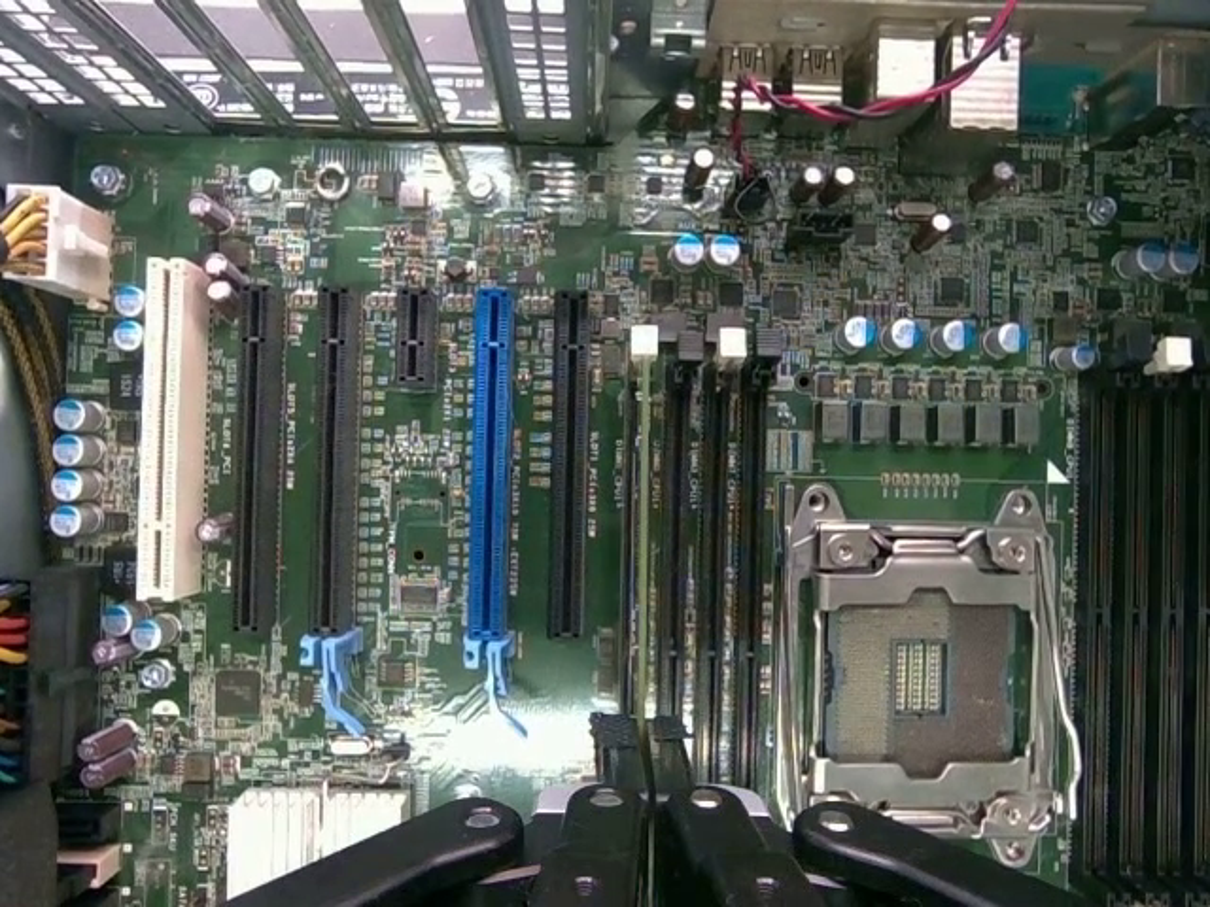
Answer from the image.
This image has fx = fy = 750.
- range to the CPU socket at pixel (921,709): 201 mm
- the motherboard at pixel (505,444) to the CPU socket at pixel (921,709) straight line: 134 mm
